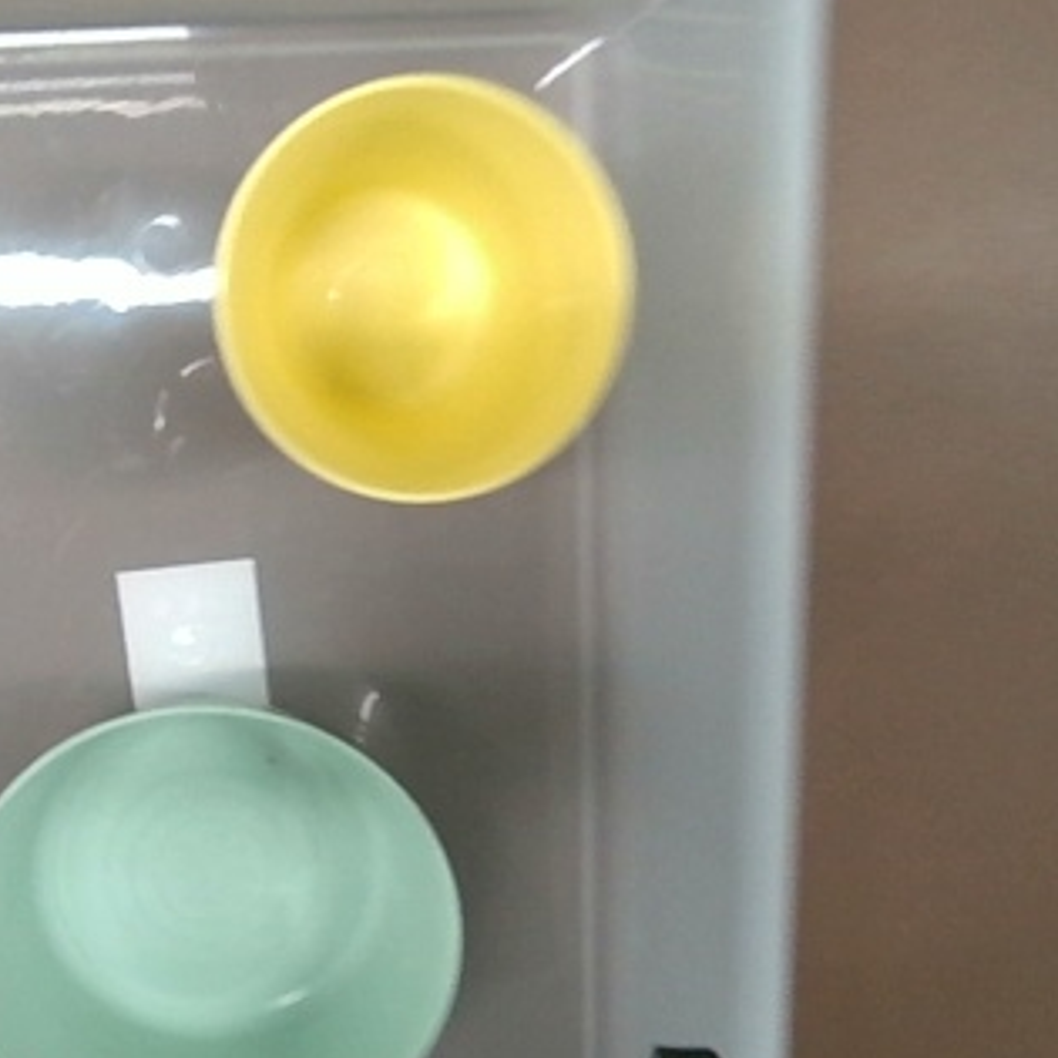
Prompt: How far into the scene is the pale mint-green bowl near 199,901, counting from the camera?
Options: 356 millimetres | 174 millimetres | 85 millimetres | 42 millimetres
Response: 356 millimetres

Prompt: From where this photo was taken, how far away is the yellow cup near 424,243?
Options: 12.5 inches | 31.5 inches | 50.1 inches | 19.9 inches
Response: 12.5 inches

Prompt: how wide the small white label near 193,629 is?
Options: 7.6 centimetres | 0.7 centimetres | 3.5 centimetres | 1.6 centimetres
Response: 3.5 centimetres

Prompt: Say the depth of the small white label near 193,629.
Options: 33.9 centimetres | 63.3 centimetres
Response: 33.9 centimetres

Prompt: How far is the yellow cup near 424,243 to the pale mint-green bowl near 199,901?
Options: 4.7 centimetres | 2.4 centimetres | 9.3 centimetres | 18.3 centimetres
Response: 18.3 centimetres

